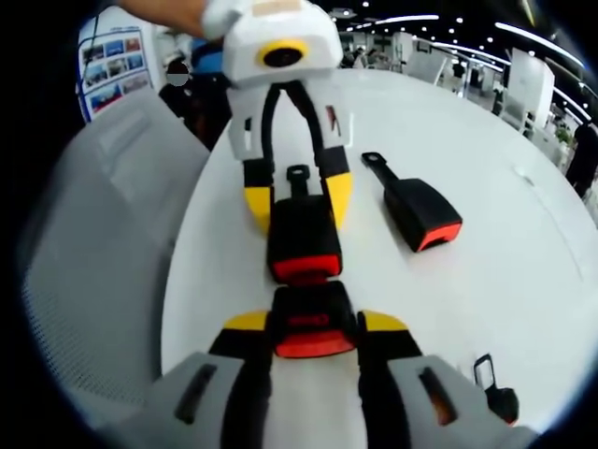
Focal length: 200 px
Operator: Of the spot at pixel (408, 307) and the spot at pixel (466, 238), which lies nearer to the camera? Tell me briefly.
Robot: Going with the spot at pixel (408, 307).
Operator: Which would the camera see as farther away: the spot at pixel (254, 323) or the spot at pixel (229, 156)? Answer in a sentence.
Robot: The spot at pixel (229, 156) is more distant.
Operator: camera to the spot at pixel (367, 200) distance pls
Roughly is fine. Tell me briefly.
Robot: Maybe 20 centimetres.
